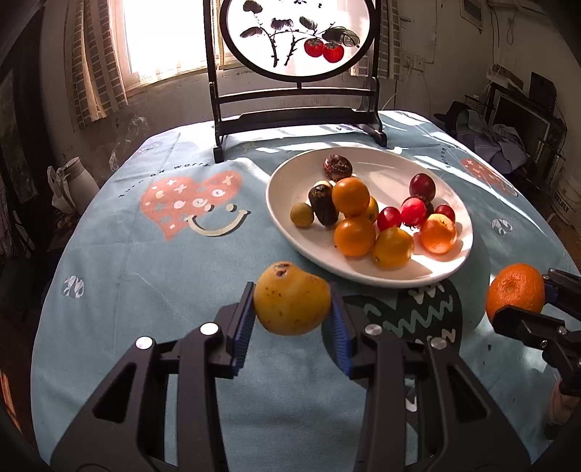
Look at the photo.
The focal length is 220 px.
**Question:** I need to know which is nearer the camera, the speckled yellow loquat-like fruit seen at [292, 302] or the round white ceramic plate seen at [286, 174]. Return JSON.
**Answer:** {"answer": "speckled yellow loquat-like fruit"}

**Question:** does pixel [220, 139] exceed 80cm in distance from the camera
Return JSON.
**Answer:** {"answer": false}

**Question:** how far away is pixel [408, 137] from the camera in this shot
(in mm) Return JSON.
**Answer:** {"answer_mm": 462}

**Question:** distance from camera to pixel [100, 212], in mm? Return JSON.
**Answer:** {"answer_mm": 264}

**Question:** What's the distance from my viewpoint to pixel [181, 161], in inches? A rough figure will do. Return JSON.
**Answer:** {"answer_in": 15}

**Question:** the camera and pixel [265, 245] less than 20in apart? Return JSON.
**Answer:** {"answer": true}

